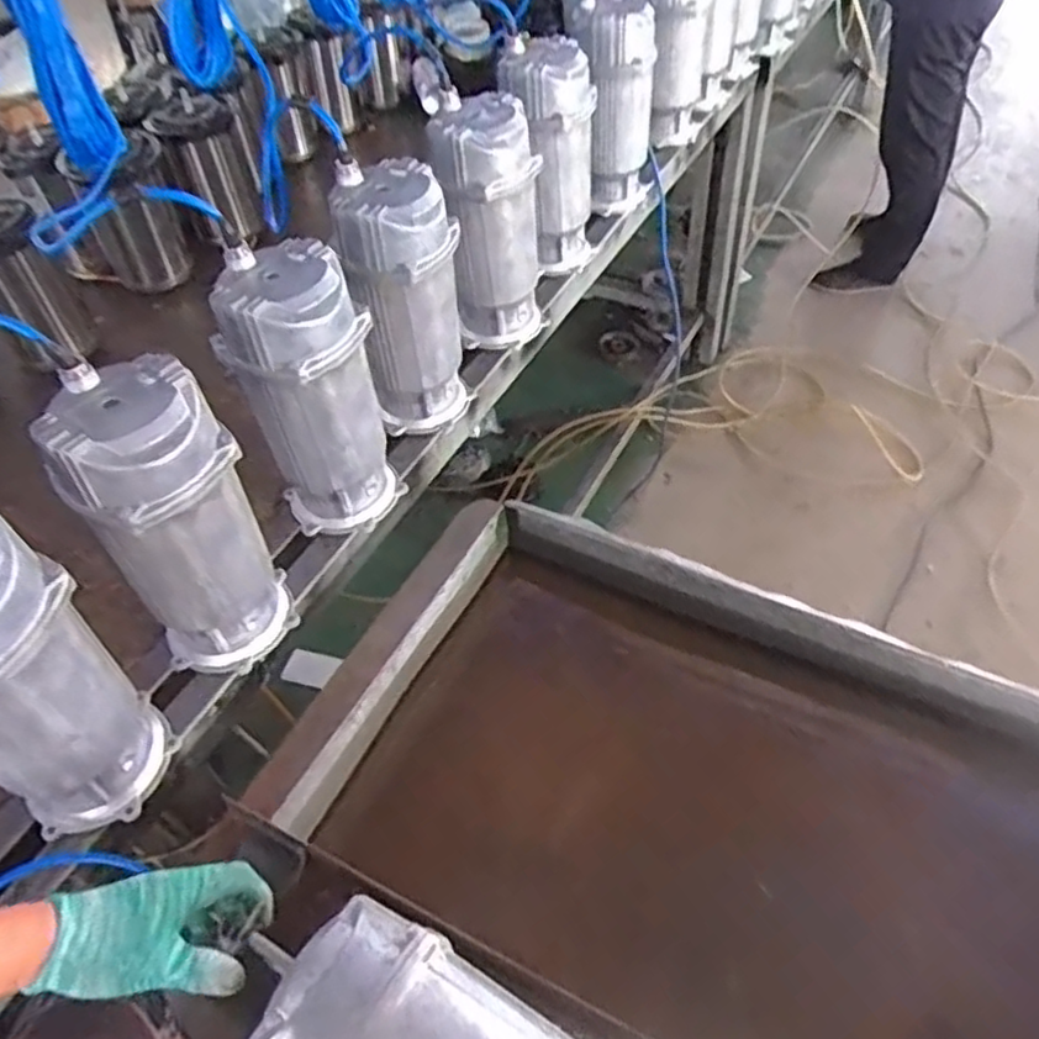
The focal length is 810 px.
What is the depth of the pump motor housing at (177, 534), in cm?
74.5
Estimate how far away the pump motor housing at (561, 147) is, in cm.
115.9
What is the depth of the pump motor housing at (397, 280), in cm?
95.3
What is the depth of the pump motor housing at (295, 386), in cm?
85.6
